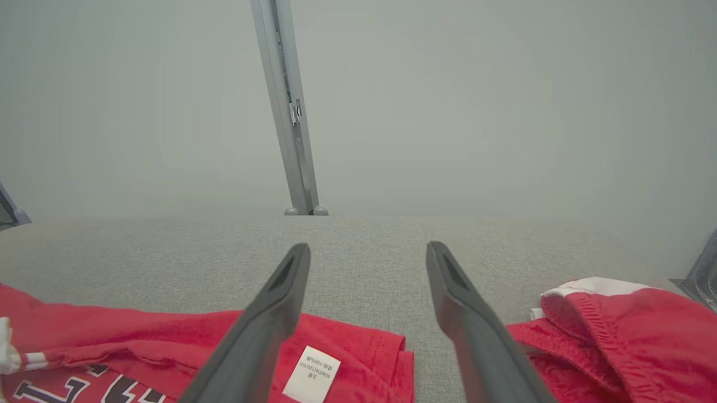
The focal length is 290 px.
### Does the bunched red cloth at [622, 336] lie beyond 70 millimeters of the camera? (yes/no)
yes

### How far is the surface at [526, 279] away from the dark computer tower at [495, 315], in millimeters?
I don't see any dark computer tower in this image.

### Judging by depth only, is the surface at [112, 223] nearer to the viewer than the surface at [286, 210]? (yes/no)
yes

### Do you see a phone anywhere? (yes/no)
no

